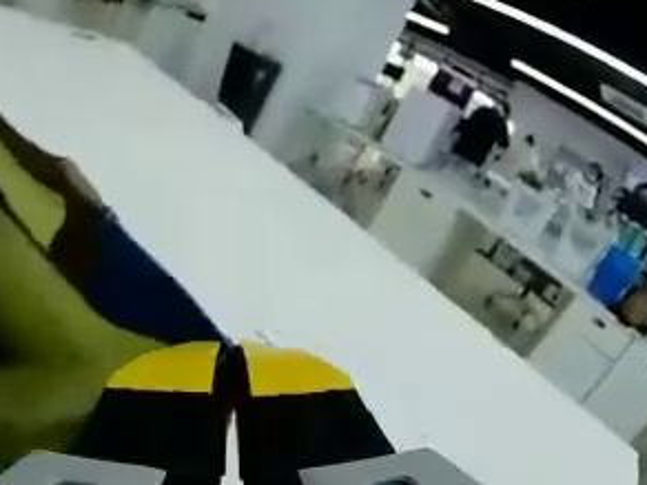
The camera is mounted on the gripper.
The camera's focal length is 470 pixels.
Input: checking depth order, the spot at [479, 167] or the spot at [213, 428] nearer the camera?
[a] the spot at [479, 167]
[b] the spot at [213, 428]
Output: [b]
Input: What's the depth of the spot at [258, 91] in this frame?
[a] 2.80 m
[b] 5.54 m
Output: [a]
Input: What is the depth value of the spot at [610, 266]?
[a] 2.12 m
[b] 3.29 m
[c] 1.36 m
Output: [a]
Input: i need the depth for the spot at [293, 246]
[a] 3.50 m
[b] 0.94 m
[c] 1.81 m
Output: [b]
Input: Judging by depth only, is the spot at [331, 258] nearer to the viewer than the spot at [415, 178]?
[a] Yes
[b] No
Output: [a]
